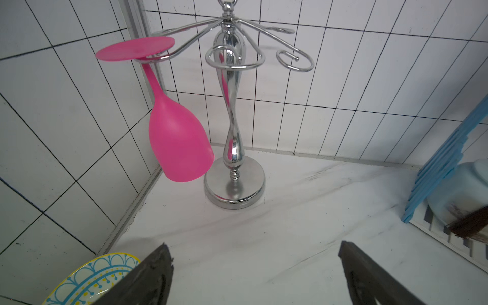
<question>By how much, and which way, is the patterned bowl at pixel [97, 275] off to the side of the gripper (centimeters)? Reply in plain English.</question>
<answer>Maybe 22 cm to the left.</answer>
<question>The patterned bowl — how far ahead of the fingertips along the approach axis (centimeters)? Reply in plain English.</question>
<answer>I'd say 8 cm.</answer>
<question>how much up/down does the arm need to go, in the tool frame, to face the patterned bowl straight on
(in centimeters) Reply in plain English.</question>
<answer>Go 17 cm down.</answer>
